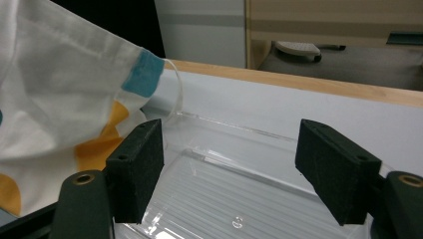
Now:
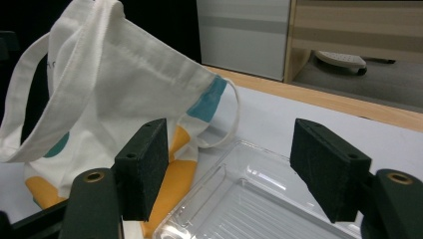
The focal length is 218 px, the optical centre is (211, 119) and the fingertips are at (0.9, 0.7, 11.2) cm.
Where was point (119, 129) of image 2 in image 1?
[52, 105]
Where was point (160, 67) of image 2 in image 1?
[83, 42]
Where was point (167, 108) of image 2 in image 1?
[99, 83]
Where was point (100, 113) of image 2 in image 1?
[28, 89]
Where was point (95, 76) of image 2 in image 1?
[12, 49]
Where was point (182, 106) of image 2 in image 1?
[114, 80]
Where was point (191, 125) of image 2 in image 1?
[128, 101]
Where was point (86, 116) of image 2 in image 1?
[17, 95]
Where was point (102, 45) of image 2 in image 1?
[16, 18]
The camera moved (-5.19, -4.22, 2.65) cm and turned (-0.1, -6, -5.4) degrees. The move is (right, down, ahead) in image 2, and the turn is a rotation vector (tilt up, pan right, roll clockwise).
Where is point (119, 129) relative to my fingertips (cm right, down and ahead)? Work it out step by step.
In image 1: (52, 105)
Lens distortion: small
Without the rotation = (52, 105) rotated by (0.1, 6, 5.4) degrees = (86, 93)
Parallax in y = 93 - 129 = -36 px
Pixels from centre = 93 - 119 = -26 px
Depth = (focal length * move down - pixels from centre * move ahead) / parallax = (218 * (-4.22) - (-26) * 2.65) / (-36) = (-919.96 - (-68.9)) / (-36) = -851.06 / (-36) = 23.6 cm
Right of the camera = (x - centre x) * depth / focal length = (119 - 211) * 23.6 / 218 = -10.0 cm
Down from the camera = (y - centre y) * depth / focal length = (129 - 119) * 23.6 / 218 = 1.1 cm
From the fingertips = (right, down, depth) - fingertips = (-10.0, 1.1, 23.6) - (0.9, 0.7, 11.2) = (-10.9, 0.4, 12.4) cm
If I closed now, would that point be between the fingertips? no
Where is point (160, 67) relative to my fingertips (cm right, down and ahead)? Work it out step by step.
In image 1: (83, 42)
Lens distortion: small
Without the rotation = (83, 42) rotated by (0.1, 6, 5.4) degrees = (119, 35)
Parallax in x = 119 - 160 = -41 px
Pixels from centre = 119 - 211 = -92 px
Depth = (focal length * move right - pixels from centre * move ahead) / parallax = (218 * (-5.19) - (-92) * 2.65) / (-41) = (-1131.42 - (-243.8)) / (-41) = -887.62 / (-41) = 21.6 cm
Right of the camera = (x - centre x) * depth / focal length = (160 - 211) * 21.6 / 218 = -5.1 cm
Down from the camera = (y - centre y) * depth / focal length = (67 - 119) * 21.6 / 218 = -5.2 cm
From the fingertips = (right, down, depth) - fingertips = (-5.1, -5.2, 21.6) - (0.9, 0.7, 11.2) = (-6.0, -5.9, 10.4) cm
If I closed now, would that point be between the fingertips? no
